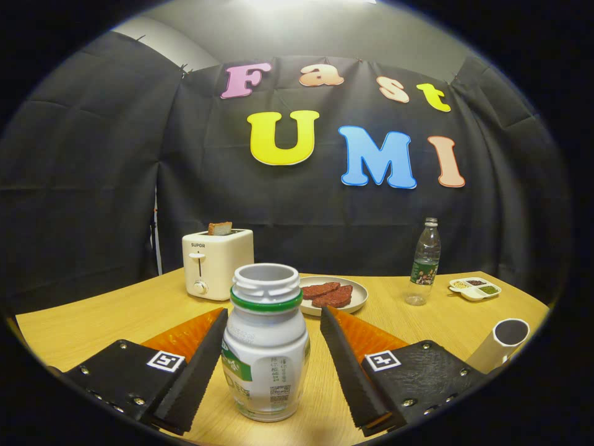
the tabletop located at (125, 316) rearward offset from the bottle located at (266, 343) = 138 mm.
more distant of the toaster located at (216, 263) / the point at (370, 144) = The point at (370, 144).
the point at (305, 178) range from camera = 749 mm.
